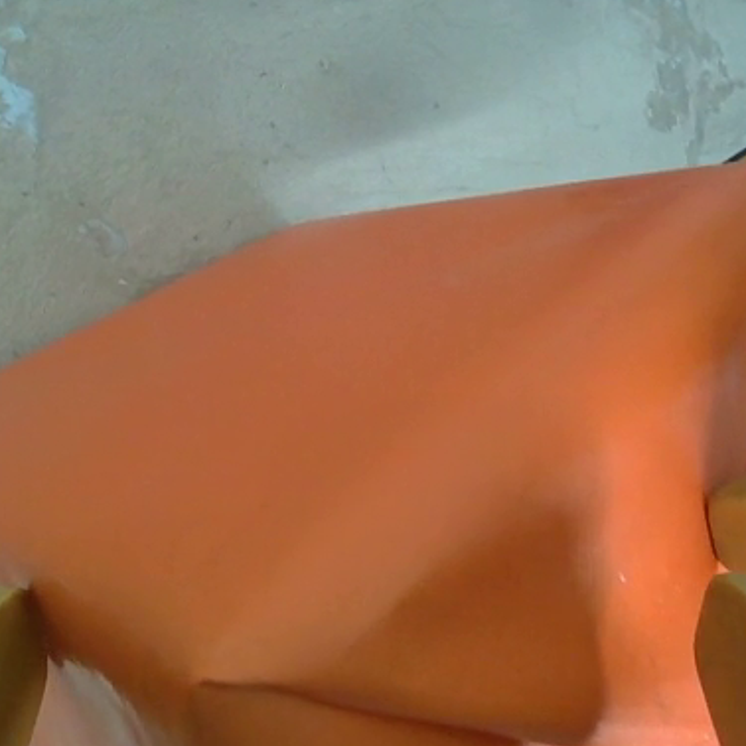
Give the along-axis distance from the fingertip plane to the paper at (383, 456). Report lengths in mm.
10 mm
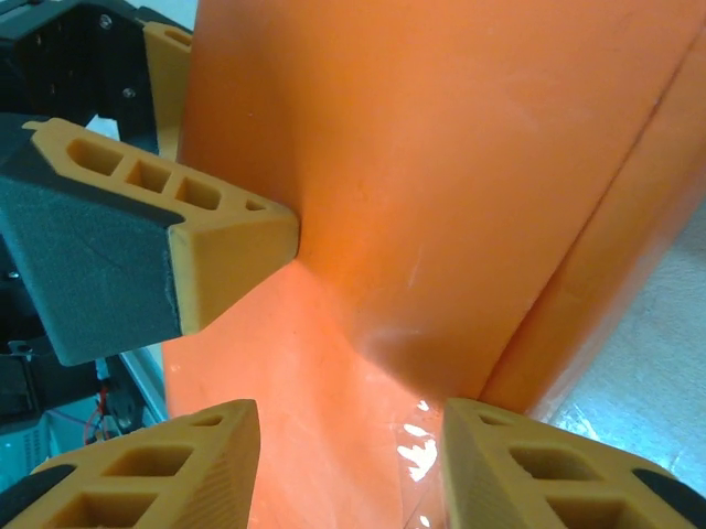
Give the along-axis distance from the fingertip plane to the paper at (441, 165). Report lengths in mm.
16 mm
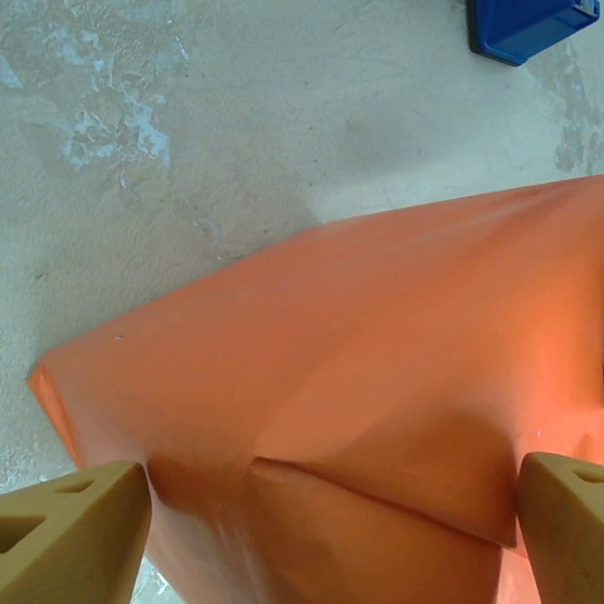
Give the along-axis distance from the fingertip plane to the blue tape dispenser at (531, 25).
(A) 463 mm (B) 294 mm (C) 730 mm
(B)
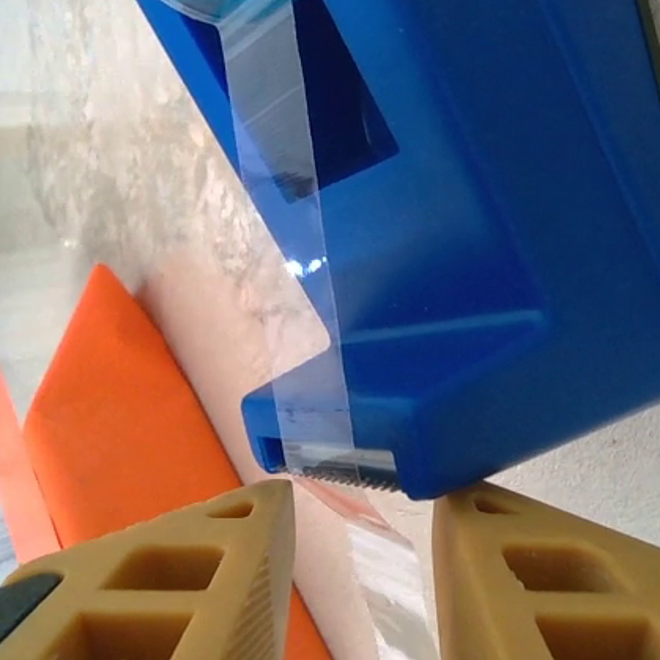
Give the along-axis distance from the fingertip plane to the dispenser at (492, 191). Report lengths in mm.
8 mm
